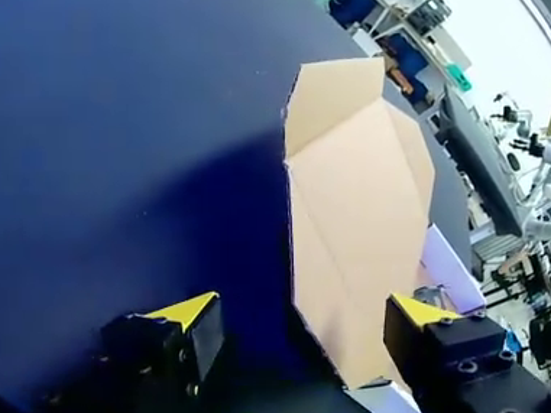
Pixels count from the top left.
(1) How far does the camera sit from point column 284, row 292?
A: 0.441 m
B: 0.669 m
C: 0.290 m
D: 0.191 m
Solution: D
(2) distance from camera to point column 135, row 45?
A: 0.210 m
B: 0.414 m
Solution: A
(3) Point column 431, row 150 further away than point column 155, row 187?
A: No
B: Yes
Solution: B
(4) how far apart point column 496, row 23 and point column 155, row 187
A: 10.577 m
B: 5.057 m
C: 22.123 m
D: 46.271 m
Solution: B
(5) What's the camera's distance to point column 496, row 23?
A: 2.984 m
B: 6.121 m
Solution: A
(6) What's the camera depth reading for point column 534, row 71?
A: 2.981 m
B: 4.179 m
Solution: A
